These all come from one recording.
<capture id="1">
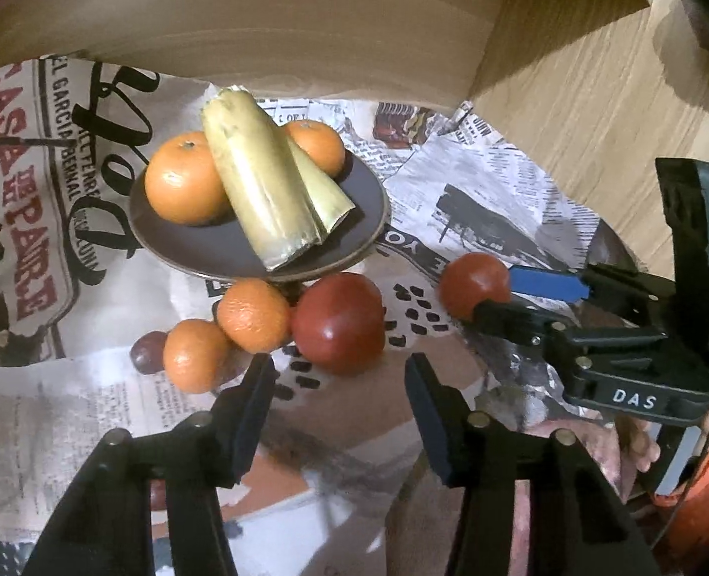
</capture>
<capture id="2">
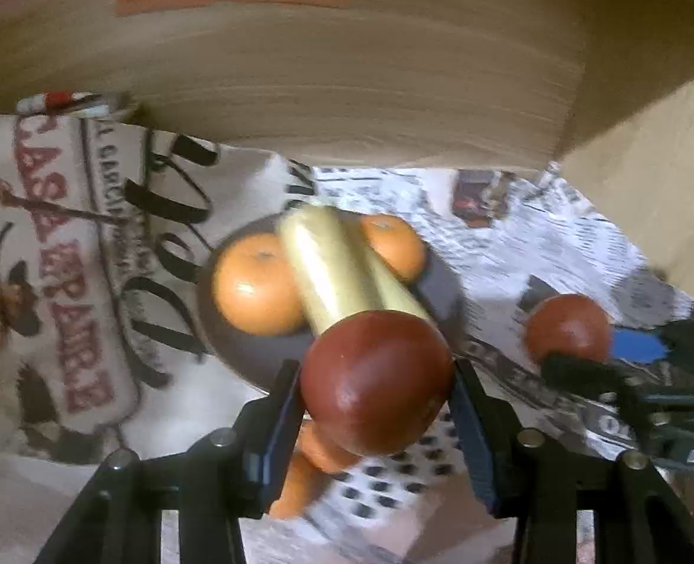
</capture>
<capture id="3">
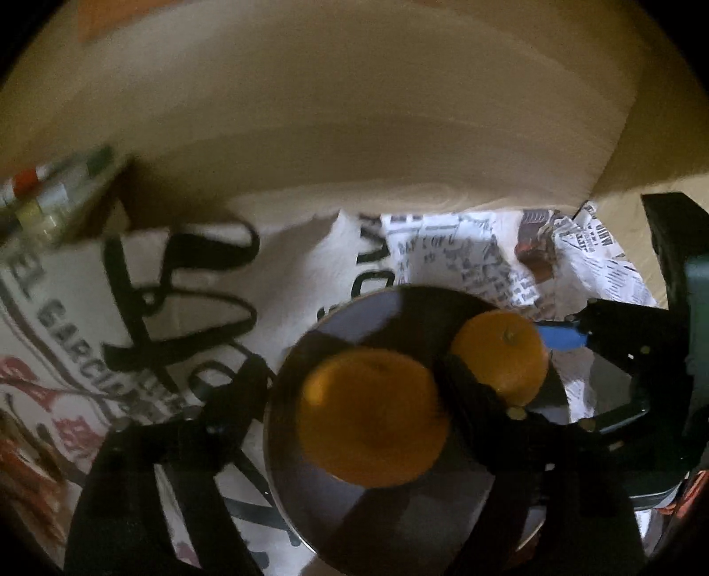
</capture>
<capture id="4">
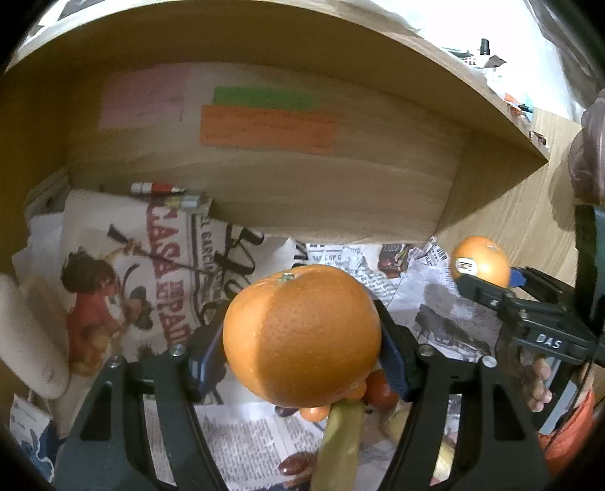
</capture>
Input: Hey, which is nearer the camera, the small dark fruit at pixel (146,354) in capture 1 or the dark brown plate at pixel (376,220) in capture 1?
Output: The small dark fruit
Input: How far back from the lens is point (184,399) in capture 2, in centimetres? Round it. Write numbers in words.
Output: Twenty centimetres
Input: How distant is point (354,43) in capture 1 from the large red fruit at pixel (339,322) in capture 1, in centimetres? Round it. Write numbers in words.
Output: Thirty-three centimetres
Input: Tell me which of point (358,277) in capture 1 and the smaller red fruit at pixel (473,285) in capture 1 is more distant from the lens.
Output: The smaller red fruit at pixel (473,285) in capture 1
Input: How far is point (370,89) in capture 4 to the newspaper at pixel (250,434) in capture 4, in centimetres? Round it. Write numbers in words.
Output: Forty-eight centimetres
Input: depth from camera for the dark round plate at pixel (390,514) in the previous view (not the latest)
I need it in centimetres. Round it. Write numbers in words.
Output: Ten centimetres
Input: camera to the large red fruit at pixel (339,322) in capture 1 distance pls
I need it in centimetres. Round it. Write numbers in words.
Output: Thirteen centimetres
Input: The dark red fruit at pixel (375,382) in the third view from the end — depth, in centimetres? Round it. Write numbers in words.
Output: Nine centimetres
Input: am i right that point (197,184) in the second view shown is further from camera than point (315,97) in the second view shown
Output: No
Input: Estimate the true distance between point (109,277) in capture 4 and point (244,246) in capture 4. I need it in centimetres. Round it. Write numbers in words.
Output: Nineteen centimetres
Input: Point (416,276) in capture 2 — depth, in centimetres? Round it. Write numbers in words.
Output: Twenty-seven centimetres
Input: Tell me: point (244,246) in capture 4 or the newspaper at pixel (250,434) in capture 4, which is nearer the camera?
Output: The newspaper at pixel (250,434) in capture 4
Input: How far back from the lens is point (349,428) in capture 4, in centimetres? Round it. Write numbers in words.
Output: Sixteen centimetres
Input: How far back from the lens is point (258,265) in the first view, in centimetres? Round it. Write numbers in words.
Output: Seventeen centimetres
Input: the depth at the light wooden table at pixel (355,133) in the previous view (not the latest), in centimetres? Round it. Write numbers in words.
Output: Fifteen centimetres
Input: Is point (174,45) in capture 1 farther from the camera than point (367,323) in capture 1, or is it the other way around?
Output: Point (174,45) in capture 1
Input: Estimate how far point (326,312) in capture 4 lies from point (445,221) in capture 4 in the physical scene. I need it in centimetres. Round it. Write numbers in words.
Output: Fifty-one centimetres
